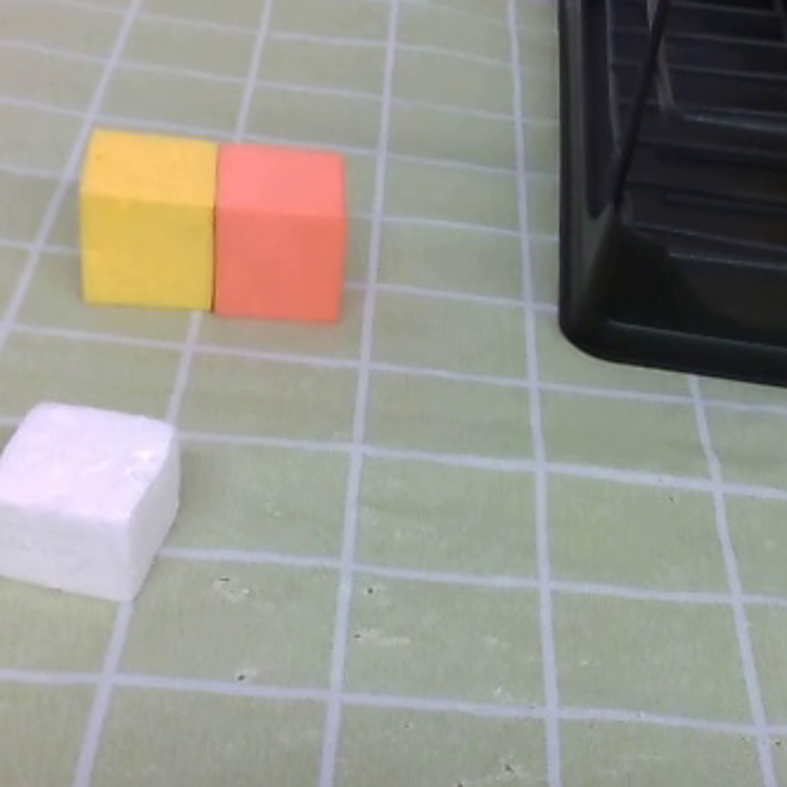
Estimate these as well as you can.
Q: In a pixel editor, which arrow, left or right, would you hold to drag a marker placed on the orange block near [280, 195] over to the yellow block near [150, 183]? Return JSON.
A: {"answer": "left"}
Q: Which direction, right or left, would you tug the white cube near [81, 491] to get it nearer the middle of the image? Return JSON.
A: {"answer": "right"}
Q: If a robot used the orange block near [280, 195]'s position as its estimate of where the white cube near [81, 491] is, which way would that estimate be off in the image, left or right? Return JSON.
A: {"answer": "right"}
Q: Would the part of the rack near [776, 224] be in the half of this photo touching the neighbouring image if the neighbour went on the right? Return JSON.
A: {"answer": "yes"}
